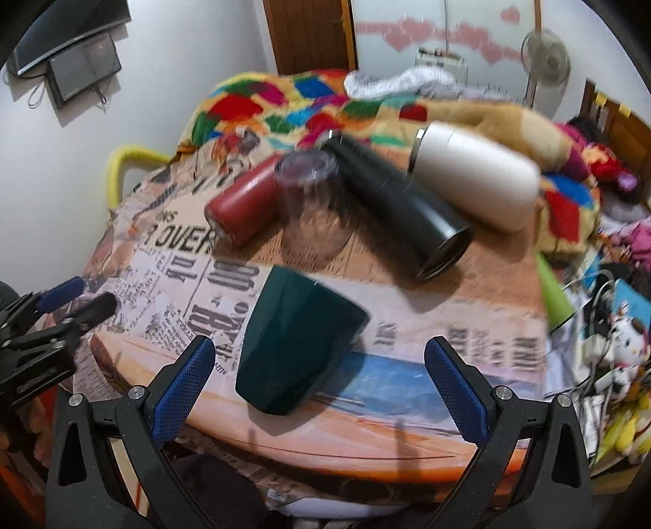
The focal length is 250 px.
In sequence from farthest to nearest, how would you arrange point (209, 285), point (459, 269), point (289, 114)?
point (289, 114) > point (209, 285) > point (459, 269)

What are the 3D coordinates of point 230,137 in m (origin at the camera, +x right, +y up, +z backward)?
(-0.208, 0.318, -0.523)

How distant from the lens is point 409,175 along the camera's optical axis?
21.0 cm

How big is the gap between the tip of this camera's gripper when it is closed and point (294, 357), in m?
0.020

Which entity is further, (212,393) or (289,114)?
(289,114)

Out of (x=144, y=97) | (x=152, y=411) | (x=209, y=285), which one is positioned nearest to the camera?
(x=152, y=411)

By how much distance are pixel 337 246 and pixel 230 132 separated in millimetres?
481

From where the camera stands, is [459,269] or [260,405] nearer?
[260,405]

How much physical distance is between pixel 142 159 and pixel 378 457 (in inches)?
62.97

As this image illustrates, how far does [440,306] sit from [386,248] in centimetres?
7.7

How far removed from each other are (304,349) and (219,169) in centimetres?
53.8

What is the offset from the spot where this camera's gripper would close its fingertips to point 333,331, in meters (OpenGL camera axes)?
(0.008, 0.002, -0.008)

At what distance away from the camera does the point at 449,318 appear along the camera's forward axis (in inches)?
7.47

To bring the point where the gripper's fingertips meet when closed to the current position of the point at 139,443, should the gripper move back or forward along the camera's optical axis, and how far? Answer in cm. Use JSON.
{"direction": "back", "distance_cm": 8.5}

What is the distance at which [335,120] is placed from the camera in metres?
0.603

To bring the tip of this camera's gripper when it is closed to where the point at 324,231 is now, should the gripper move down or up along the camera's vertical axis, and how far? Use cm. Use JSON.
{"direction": "up", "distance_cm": 7.2}

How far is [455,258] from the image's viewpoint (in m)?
0.203

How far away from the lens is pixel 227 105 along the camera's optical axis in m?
0.628

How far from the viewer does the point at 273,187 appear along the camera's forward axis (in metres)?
0.246

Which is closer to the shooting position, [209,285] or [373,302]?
[373,302]

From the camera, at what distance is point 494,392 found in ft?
0.215

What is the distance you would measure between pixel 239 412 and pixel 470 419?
0.172 m

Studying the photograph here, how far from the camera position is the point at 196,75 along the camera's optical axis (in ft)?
4.141

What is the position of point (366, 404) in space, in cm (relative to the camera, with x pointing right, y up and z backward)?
(3.7, -10.0, -16.5)

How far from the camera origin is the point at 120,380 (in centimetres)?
21.4

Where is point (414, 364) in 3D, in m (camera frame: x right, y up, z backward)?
(0.075, -0.073, -0.175)

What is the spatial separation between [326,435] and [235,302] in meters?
0.146
